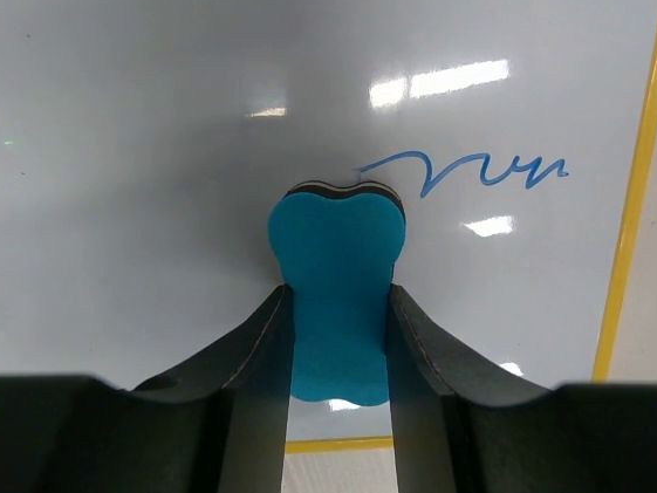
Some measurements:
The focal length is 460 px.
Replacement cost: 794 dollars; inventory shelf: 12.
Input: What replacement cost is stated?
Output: The stated replacement cost is 794 dollars.
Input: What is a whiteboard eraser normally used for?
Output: It is normally used for wiping marker ink off a whiteboard.
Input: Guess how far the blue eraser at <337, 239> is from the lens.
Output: In camera coordinates, the blue eraser at <337, 239> has a depth of 14.1 cm.
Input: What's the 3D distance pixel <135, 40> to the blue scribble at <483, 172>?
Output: The 3D distance between pixel <135, 40> and the blue scribble at <483, 172> comes to 11.8 cm.
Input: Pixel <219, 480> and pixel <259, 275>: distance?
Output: A straight line from pixel <219, 480> to pixel <259, 275> would be 10.1 cm long.
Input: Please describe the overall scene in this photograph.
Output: Two dark gripper fingers hold a teal-blue eraser with a narrow waist against a glossy whiteboard with a yellow edge. A wavy blue line is drawn on the board beside the eraser. Several bright reflections of light are visible on the board's surface.
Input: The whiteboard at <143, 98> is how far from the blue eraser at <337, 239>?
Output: The actual distance between the blue eraser at <337, 239> and the whiteboard at <143, 98> is close to 7.5 cm.
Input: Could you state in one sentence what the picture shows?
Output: The picture shows a dark gripper holding a blue eraser on a whiteboard next to a blue scribbled line.
